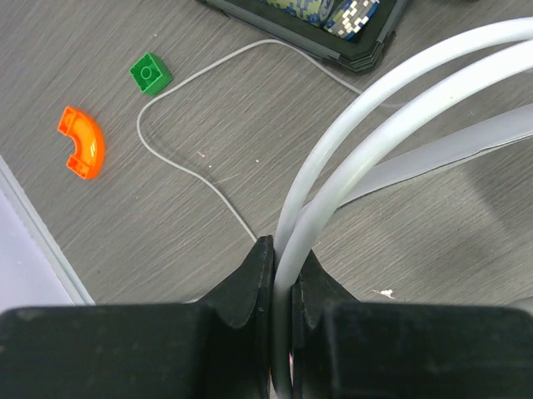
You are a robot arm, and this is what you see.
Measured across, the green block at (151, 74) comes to 3.7 cm.
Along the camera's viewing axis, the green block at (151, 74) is 38.4 cm out.
